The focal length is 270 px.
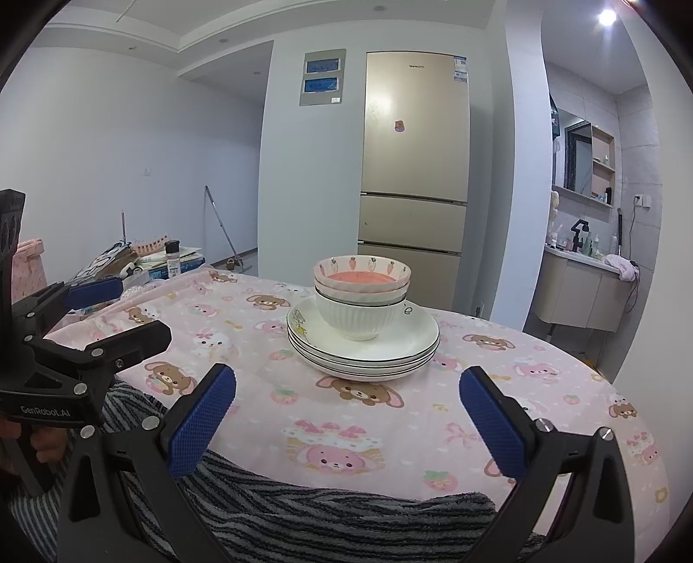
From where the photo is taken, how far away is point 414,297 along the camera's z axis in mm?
1341

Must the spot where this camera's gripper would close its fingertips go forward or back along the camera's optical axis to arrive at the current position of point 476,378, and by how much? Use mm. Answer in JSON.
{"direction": "back", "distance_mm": 34}

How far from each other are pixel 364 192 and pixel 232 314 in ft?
3.28

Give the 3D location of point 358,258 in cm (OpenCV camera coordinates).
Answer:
(1.9, -4.6, 39.4)

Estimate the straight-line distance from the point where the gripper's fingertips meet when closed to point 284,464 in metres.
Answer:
0.14

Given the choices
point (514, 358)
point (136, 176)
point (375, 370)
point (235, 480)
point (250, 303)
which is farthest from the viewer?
point (136, 176)

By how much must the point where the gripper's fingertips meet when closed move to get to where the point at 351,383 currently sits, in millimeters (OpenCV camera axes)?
(5, 72, 166)

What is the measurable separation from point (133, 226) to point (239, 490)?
274.4 centimetres

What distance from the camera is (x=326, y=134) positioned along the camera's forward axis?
5.464ft

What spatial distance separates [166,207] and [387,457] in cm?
300.8

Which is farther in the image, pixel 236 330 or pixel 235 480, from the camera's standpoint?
pixel 236 330

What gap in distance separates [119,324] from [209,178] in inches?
121.90

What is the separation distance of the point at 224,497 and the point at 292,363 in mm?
207

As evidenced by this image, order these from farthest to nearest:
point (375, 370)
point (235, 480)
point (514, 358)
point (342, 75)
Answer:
point (342, 75) → point (514, 358) → point (375, 370) → point (235, 480)

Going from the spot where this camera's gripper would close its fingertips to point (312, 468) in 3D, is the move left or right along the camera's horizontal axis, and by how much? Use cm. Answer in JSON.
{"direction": "left", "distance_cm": 2.8}

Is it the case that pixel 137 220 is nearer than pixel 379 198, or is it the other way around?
pixel 379 198

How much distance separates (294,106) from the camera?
1635 mm

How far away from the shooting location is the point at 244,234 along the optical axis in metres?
3.65

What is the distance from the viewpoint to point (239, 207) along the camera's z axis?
3.42 metres

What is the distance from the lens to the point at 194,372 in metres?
0.28

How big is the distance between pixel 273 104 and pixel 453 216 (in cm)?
161.8

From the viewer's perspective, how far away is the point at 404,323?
1.363 ft

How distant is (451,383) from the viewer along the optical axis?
11.91 inches

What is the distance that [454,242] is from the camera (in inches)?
47.44

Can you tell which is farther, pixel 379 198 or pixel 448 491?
pixel 379 198

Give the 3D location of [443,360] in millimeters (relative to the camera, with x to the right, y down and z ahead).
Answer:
(140, 101, 353)

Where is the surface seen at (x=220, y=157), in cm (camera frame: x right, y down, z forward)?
(-159.5, -168.7, 282.9)
